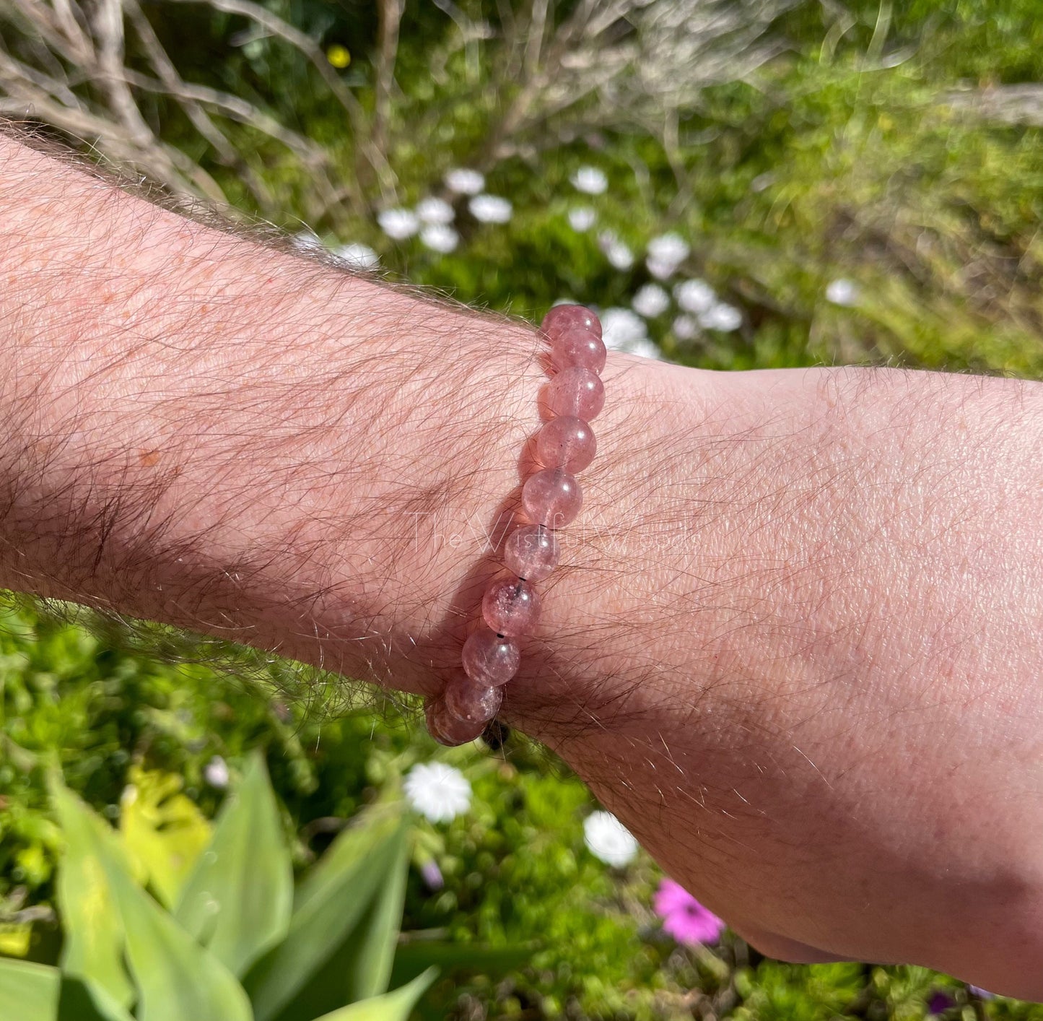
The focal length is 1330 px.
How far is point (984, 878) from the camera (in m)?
0.62
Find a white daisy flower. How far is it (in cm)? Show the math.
Pixel: (437, 791)
Opposite edges: (406, 776), (469, 806)
Size in pixels = √((469 - 406)² + (806 - 776)²) = 70 px
Real size ≈ 5.0 cm
Depth = focal length · real size / size in pixels = 1330 · 5.0 / 70 = 95.0 cm
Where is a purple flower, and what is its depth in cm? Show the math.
Pixel: (686, 915)
Opposite edges: (657, 889), (714, 941)
Size in pixels = √((714 - 657)² + (941 - 889)²) = 77 px
Real size ≈ 5.5 cm
Depth = focal length · real size / size in pixels = 1330 · 5.5 / 77 = 95.0 cm
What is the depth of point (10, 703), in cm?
92.8
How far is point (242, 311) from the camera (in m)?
0.67
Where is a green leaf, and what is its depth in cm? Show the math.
Pixel: (89, 902)
Opposite edges: (58, 779), (120, 1004)
Size in pixels = √((120 - 58)² + (1004 - 779)²) = 233 px
Real size ≈ 13.2 cm
Depth = focal length · real size / size in pixels = 1330 · 13.2 / 233 = 75.3 cm
